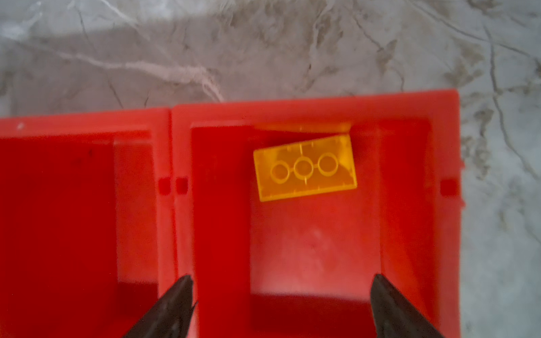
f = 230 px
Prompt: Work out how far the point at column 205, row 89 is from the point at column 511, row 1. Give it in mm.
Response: Approx. 219 mm

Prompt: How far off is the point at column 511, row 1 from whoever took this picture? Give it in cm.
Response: Approx. 13.5 cm

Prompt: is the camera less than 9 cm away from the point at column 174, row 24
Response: Nope

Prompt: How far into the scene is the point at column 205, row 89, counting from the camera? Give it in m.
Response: Approx. 0.186 m

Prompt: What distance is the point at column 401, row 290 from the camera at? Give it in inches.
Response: Approx. 5.1 in

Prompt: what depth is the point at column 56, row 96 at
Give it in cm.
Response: Approx. 21.8 cm

